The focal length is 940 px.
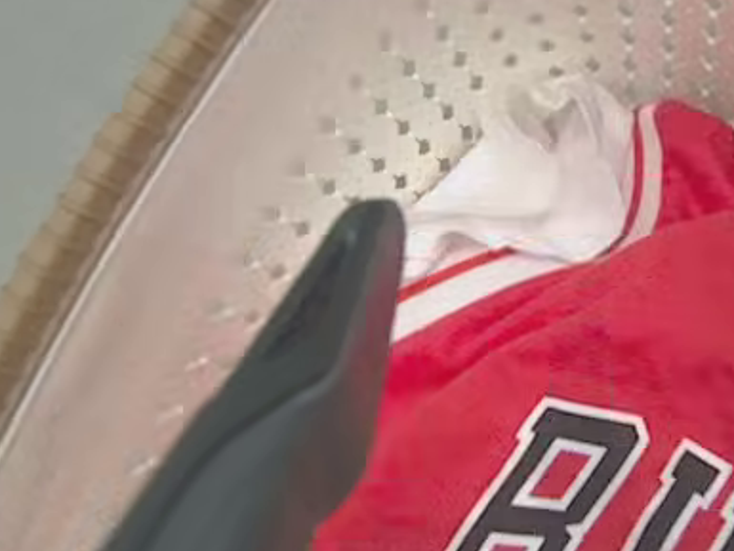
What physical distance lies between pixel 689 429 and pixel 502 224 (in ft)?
0.258

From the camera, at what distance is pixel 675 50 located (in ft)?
0.787

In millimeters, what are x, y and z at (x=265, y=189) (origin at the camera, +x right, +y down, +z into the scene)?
(-22, -20, 226)

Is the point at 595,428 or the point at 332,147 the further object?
the point at 332,147

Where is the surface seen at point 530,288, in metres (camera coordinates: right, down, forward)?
(0.042, 0.004, 0.238)

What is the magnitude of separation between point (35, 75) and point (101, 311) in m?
0.232

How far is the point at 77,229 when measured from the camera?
0.192m

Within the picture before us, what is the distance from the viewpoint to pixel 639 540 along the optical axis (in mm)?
200

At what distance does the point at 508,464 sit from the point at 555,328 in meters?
0.033

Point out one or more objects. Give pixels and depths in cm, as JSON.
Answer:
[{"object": "red jersey", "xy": [612, 492], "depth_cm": 20.3}]

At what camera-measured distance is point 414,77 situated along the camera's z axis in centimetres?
23.9

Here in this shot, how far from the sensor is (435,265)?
0.824 ft

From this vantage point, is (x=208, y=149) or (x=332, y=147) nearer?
(x=208, y=149)

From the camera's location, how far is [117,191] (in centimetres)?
19.4

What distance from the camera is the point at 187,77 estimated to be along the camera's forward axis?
19.2 centimetres

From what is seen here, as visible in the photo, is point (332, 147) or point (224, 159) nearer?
point (224, 159)

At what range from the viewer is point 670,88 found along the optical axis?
0.258 metres

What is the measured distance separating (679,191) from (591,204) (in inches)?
1.09
